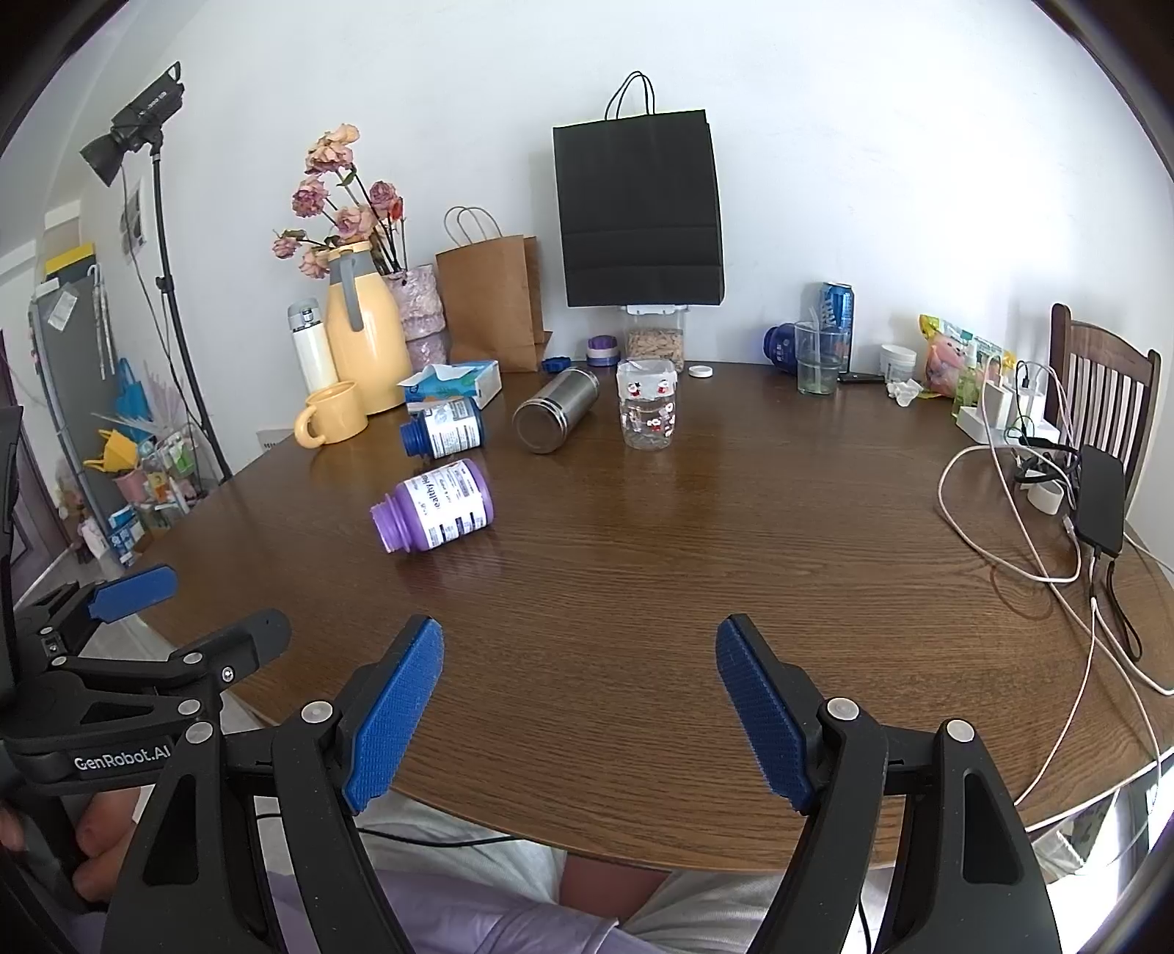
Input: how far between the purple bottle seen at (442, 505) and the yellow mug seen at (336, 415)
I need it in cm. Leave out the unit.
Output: 40.3
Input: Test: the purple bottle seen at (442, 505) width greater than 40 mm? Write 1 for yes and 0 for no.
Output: 1
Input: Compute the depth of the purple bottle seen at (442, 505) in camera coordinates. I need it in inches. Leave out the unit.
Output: 14.0
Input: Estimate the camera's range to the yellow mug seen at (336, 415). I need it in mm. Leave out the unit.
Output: 623
